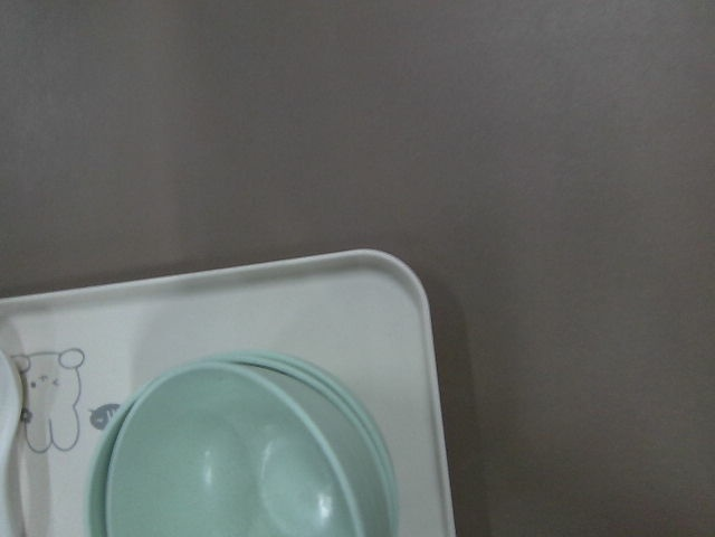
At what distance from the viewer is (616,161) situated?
0.250 metres

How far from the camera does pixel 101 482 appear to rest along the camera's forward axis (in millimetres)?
249

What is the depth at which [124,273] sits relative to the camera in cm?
31.4

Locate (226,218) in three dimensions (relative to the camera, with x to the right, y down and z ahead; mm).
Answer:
(-77, -28, 299)

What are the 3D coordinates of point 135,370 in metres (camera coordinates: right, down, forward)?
(-0.133, 0.062, 0.308)

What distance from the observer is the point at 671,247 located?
24.3 centimetres

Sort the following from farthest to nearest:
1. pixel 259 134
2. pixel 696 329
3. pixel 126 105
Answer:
1. pixel 126 105
2. pixel 259 134
3. pixel 696 329

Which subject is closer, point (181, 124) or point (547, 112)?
point (547, 112)

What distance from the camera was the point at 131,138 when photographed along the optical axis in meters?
0.316

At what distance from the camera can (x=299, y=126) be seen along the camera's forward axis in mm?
290

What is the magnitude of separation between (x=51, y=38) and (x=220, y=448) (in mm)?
281

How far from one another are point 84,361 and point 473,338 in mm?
234

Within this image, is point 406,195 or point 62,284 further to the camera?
point 62,284

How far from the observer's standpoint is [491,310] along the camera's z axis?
26.2 centimetres

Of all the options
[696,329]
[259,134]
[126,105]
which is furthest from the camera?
[126,105]

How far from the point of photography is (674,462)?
0.241 metres

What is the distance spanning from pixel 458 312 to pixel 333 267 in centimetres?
7.0

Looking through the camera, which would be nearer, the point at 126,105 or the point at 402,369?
the point at 402,369

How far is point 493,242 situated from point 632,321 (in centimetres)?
7.5

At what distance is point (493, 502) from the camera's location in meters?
0.259

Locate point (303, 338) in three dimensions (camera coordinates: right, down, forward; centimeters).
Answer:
(-3.0, 3.9, 28.3)

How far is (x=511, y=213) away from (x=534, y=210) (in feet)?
0.037

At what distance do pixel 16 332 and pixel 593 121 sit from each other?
0.362 m
